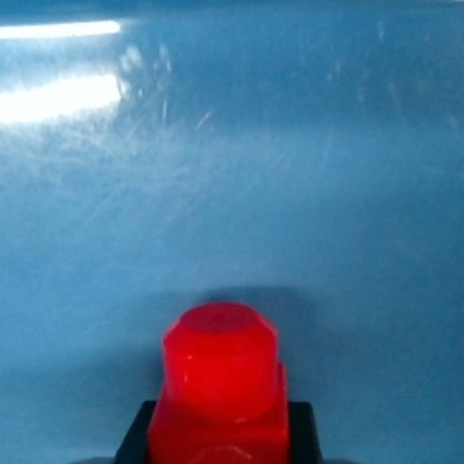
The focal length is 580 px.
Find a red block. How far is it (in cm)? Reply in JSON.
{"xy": [218, 427], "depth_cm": 13.0}
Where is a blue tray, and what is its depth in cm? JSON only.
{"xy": [409, 113], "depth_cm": 14.3}
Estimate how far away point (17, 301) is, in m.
0.16
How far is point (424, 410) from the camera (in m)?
0.17
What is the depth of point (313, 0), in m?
0.13
